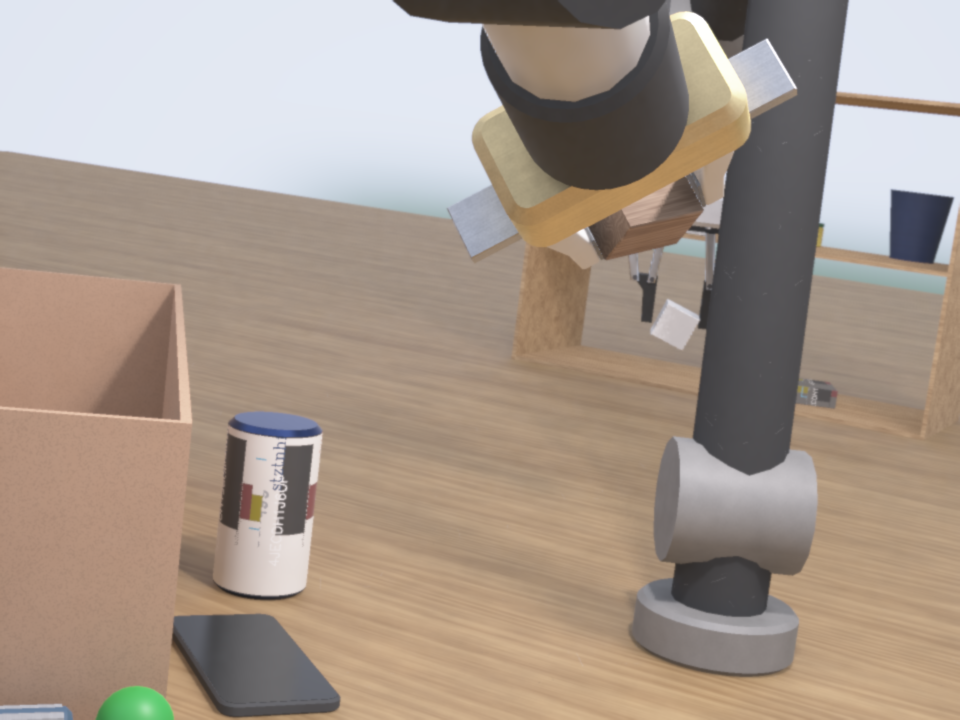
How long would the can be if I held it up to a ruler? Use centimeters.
13.1
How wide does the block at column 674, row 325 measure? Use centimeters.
3.3
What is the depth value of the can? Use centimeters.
103.0
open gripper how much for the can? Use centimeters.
6.4
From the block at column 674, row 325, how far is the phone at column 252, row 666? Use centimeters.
56.8
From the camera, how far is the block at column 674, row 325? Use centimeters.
132.3
